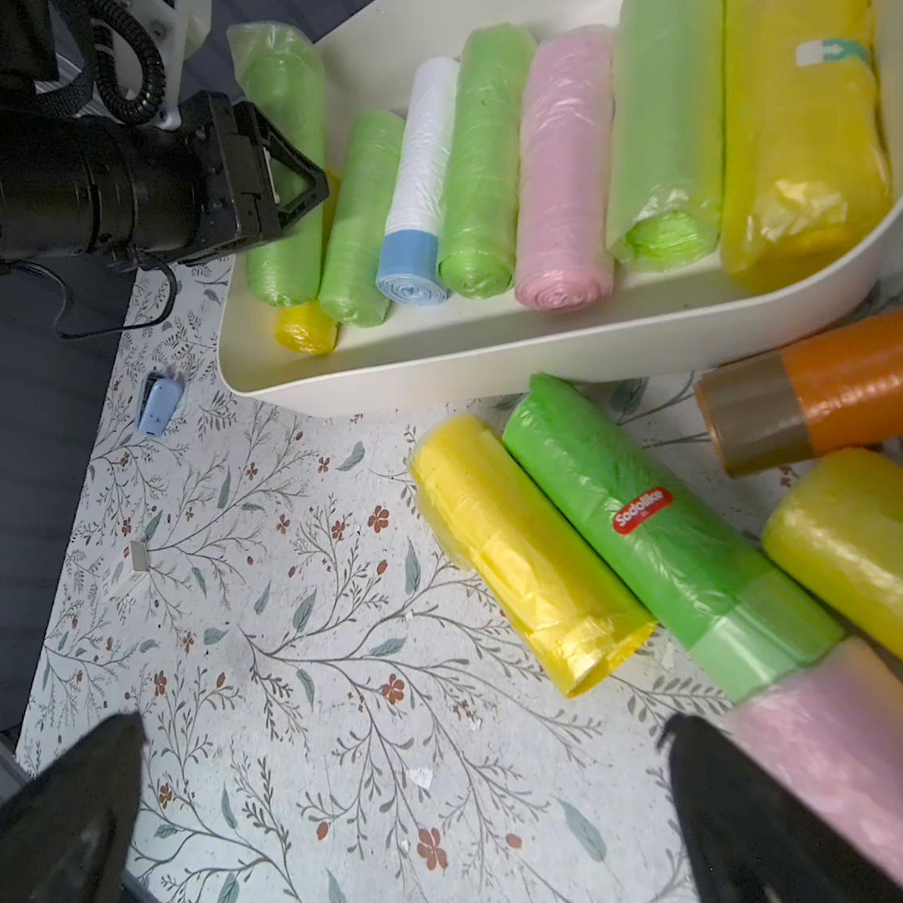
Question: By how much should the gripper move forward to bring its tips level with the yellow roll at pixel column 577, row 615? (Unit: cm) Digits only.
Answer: 10.3

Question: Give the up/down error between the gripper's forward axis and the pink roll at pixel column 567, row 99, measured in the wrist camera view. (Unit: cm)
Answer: 11.4 up

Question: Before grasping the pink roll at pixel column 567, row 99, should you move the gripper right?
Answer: Yep.

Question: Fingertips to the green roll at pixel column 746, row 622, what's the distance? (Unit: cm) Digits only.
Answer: 14.9

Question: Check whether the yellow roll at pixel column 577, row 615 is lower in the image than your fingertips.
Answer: Nope.

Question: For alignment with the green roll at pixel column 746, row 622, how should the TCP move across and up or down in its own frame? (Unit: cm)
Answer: 11.7 right, then 4.7 down

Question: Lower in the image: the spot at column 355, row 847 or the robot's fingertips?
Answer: The spot at column 355, row 847.

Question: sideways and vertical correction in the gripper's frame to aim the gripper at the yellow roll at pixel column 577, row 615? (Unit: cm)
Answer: 6.7 right, then 6.7 down

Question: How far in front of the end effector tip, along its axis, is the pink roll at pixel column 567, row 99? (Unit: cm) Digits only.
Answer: 26.1

